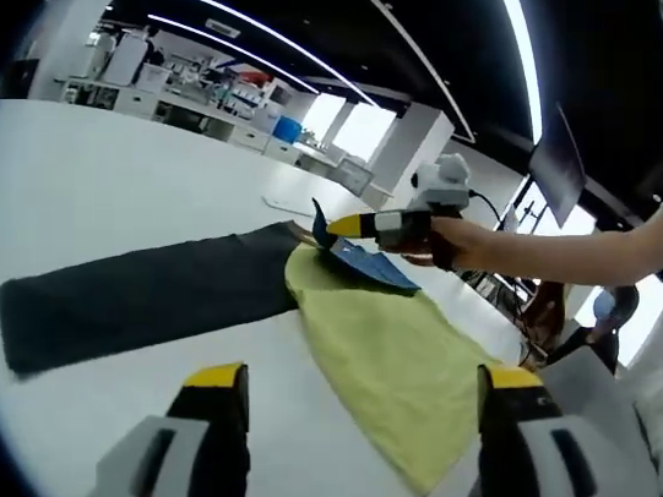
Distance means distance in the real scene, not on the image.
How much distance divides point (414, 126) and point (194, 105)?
379.9cm

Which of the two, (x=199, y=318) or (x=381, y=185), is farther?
(x=381, y=185)

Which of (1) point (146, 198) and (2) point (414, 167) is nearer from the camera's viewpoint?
(1) point (146, 198)

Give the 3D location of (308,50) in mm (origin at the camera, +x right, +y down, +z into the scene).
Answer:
(-612, -4066, 4159)

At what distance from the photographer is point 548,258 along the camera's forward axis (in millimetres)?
244

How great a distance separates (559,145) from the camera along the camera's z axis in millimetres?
722

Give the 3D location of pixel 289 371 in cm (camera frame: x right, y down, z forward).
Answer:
(-3.8, 10.4, 20.2)

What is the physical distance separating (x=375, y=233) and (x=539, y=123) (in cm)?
323.4

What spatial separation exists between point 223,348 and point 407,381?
197mm

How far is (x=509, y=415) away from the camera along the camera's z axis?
0.057 metres

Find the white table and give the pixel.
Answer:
(104, 180)

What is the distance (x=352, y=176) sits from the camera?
297.2 centimetres

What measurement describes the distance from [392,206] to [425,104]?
2.167 metres

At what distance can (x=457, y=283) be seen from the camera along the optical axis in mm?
826

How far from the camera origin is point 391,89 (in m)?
4.548

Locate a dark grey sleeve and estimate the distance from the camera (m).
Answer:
(141, 295), 0.178 m

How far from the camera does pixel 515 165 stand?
4124 millimetres

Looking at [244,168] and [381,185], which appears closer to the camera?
[244,168]

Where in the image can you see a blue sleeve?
[373, 265]

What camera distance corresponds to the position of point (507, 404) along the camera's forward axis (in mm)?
63
